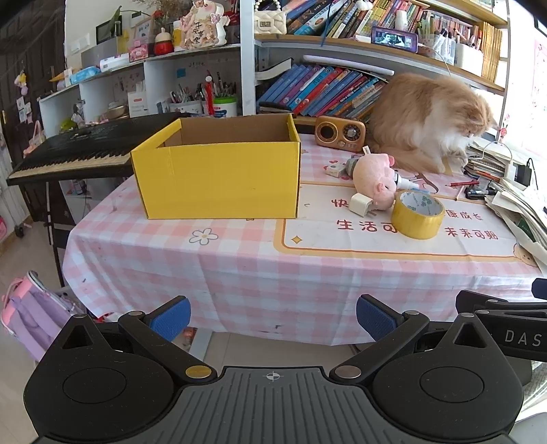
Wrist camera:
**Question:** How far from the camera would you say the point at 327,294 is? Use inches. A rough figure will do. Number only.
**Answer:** 13

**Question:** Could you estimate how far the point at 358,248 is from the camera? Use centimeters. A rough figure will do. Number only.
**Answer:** 33

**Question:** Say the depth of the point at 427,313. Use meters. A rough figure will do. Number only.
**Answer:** 0.33

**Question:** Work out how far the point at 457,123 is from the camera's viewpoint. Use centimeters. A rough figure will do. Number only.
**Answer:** 44

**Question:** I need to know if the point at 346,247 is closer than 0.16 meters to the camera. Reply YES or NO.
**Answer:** NO

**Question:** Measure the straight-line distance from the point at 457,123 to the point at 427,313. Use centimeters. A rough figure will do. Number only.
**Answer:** 45

